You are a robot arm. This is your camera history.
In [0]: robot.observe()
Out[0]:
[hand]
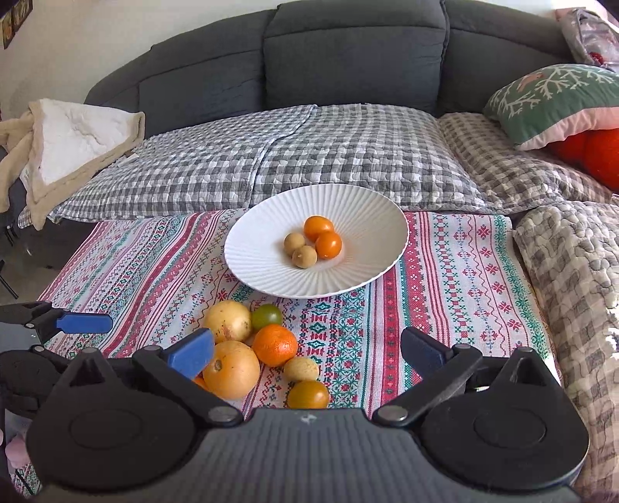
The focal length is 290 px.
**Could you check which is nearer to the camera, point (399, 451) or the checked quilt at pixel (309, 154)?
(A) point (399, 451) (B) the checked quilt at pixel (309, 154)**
(A) point (399, 451)

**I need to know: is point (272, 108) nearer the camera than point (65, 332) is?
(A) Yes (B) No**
(B) No

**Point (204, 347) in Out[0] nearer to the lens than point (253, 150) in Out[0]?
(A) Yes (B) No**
(A) Yes

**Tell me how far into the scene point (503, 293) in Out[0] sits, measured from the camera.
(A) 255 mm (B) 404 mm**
(A) 255 mm

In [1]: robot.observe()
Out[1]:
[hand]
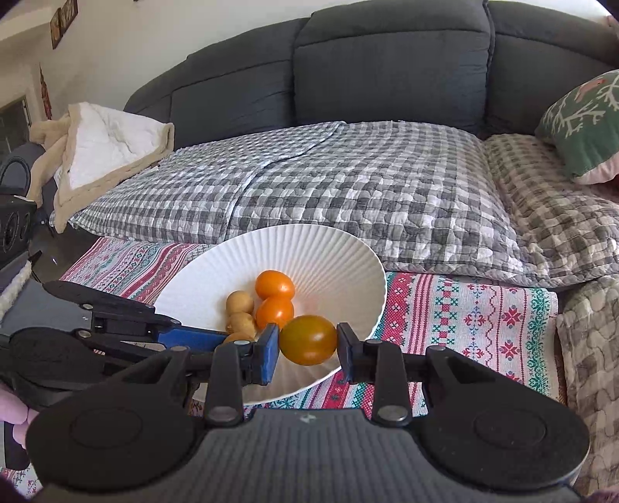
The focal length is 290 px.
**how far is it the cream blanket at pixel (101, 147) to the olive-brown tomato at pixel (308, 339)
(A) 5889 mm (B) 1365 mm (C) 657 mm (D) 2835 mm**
(B) 1365 mm

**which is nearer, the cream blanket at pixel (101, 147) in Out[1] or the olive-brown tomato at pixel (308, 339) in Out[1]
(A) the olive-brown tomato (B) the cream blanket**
(A) the olive-brown tomato

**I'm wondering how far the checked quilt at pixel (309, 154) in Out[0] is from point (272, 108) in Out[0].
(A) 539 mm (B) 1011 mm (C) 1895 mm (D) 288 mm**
(A) 539 mm

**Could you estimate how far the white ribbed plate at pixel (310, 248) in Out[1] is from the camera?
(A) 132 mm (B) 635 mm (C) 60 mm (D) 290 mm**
(D) 290 mm

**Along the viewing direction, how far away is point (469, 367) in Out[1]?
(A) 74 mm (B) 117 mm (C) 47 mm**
(A) 74 mm

